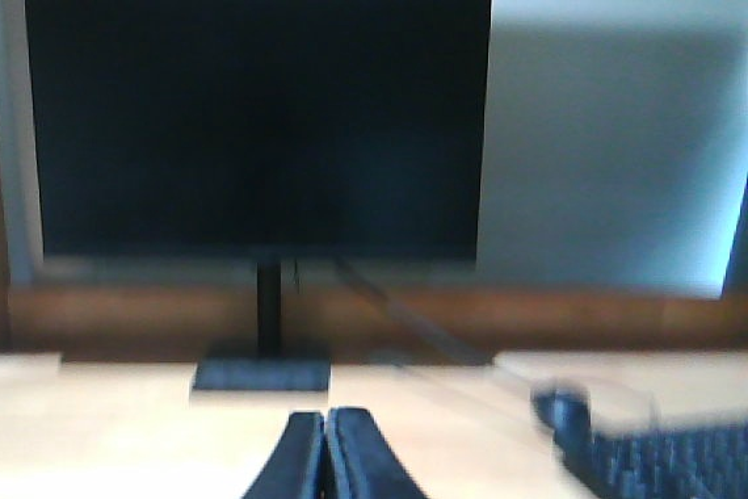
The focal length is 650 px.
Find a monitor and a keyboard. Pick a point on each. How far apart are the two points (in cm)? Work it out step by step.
Monitor: at (256, 125), depth ≈ 81.1 cm
Keyboard: at (663, 479), depth ≈ 57.7 cm
Gap across the image ≈ 53.8 cm
Depth gap = 81.1 - 57.7 = 23.4 cm
Total distance = sqrt(gap across the image^2 + depth gap^2) = sqrt(53.8^2 + 23.4^2) = 58.7 cm
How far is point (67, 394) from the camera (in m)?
0.798
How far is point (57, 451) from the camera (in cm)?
66.2
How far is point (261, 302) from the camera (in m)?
0.923
